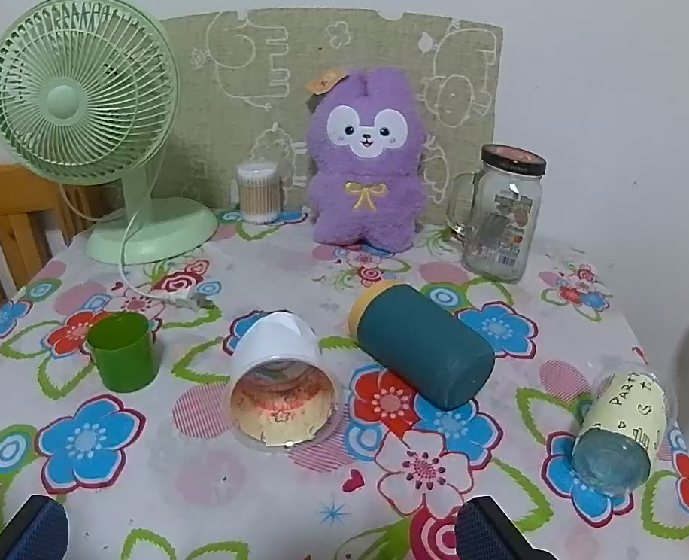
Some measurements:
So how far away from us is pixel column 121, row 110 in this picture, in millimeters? 390 mm
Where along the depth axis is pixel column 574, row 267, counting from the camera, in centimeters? 56.3 cm
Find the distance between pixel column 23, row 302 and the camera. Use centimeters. 43.4 cm
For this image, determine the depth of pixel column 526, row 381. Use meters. 0.365 m
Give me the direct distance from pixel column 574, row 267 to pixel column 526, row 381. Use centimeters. 26.9 cm
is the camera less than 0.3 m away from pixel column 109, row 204 Nope
